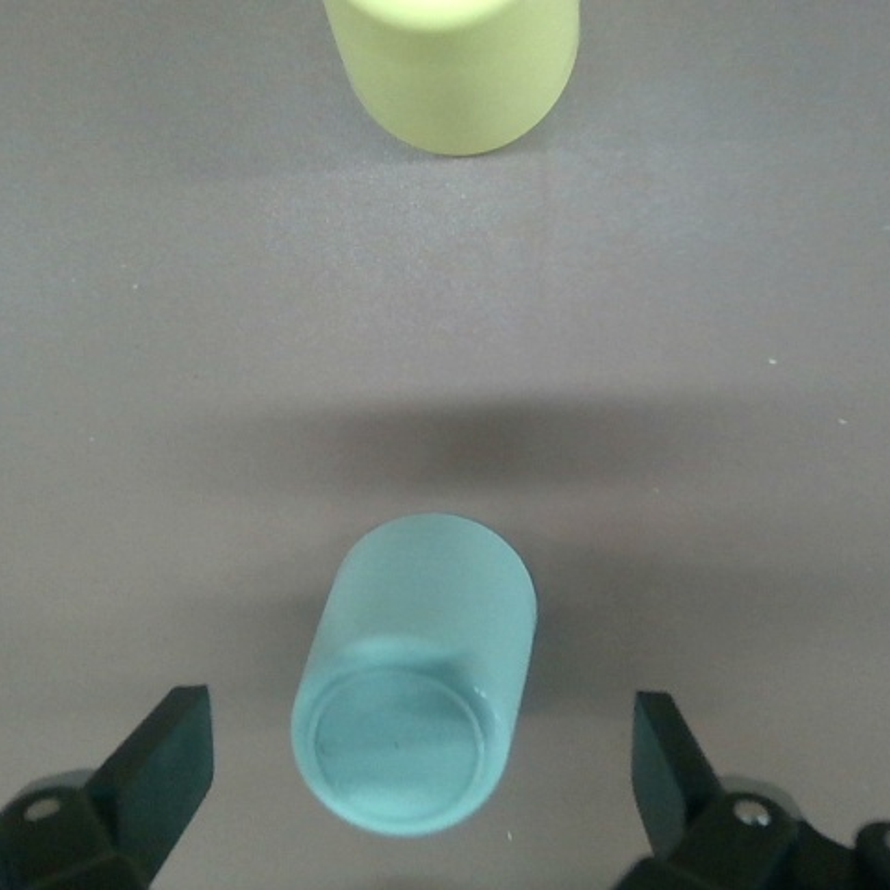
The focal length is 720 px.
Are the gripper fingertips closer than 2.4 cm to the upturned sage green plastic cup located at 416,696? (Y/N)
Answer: Y
